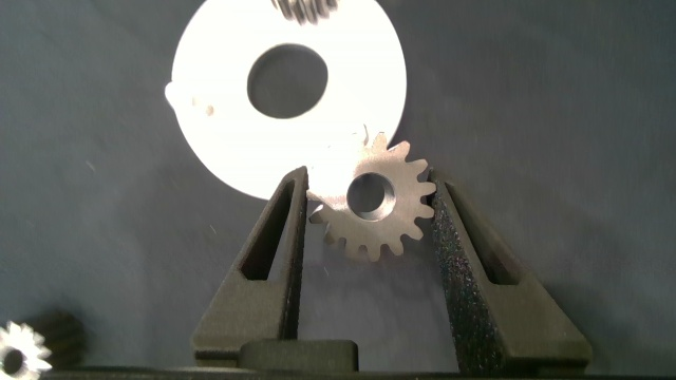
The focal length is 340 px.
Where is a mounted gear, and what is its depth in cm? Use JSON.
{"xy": [372, 225], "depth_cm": 10.7}
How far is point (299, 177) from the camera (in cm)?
10.7
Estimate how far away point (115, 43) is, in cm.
21.5
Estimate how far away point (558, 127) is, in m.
0.195
